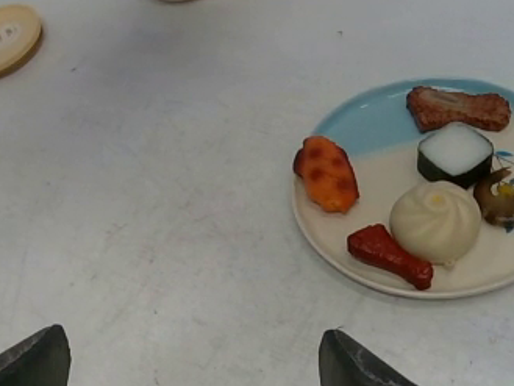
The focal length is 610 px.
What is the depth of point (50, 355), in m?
0.14
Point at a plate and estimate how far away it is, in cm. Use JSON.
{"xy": [371, 125], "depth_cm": 50.3}
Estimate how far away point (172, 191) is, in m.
0.53
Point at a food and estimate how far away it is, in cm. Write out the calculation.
Location: (322, 166)
Edges: (305, 187), (349, 163)
Apparent size = √((349 - 305)² + (187 - 163)²) = 50 px
Actual size ≈ 3.8 cm
Distance from the camera = focal length × actual size / apparent size = 610 × 3.8 / 50 = 46.4 cm
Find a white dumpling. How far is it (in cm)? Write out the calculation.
Location: (438, 216)
Edges: (398, 201), (475, 240)
Apparent size = √((475 - 398)² + (240 - 201)²) = 86 px
Actual size ≈ 5.6 cm
Distance from the camera = focal length × actual size / apparent size = 610 × 5.6 / 86 = 39.7 cm
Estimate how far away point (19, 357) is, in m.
0.12
